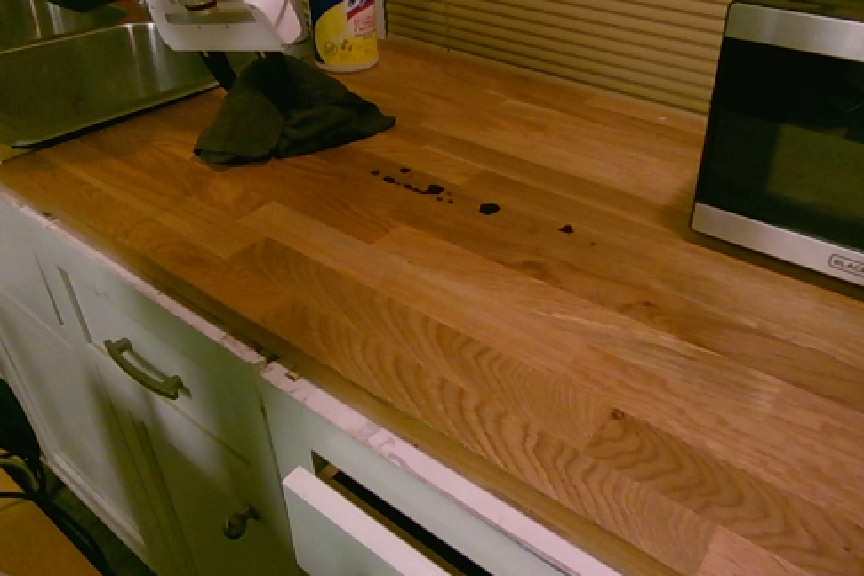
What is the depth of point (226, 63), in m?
0.910
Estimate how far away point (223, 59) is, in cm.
90.4
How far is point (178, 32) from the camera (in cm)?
86.9
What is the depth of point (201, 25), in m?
0.843
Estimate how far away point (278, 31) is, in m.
0.799
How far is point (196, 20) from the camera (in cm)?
84.4
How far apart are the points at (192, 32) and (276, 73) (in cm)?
11.1
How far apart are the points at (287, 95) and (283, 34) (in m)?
0.110
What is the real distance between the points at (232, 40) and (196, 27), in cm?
5.0
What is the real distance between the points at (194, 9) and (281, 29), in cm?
10.5
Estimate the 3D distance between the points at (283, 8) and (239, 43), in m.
0.079
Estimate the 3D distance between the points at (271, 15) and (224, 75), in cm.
16.1
